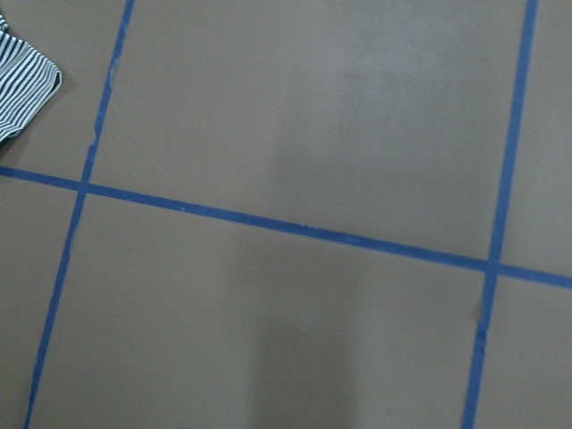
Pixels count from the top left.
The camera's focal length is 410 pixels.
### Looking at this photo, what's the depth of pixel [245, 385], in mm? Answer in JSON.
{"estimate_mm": 381}

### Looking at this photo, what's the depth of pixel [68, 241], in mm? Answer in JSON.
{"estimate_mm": 423}

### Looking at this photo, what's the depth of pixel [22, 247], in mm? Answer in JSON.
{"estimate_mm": 430}

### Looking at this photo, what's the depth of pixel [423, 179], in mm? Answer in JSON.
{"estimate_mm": 376}

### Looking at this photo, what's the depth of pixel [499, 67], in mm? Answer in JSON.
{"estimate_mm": 377}

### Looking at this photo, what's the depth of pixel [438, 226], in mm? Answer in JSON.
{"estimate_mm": 369}

